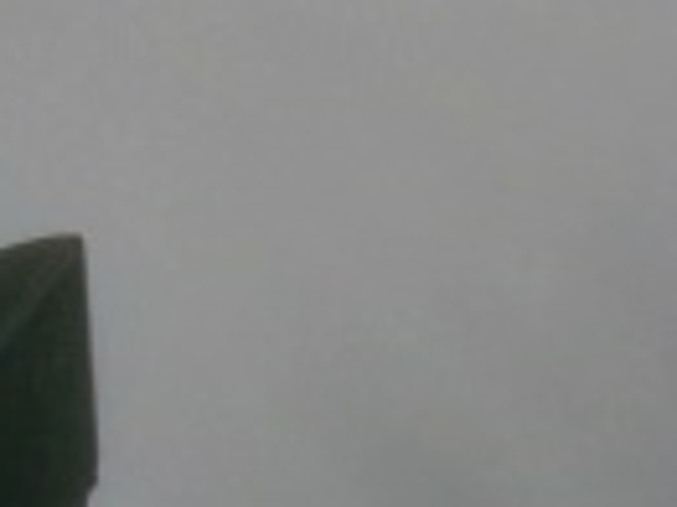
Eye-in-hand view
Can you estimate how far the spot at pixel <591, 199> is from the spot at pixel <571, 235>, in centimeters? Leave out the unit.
1.0

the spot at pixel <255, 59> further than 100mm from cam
yes

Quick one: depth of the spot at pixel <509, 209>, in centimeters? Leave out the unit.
22.7

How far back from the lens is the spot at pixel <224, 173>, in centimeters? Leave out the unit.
23.5

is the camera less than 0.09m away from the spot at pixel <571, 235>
no

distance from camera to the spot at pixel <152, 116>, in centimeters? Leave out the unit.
24.5

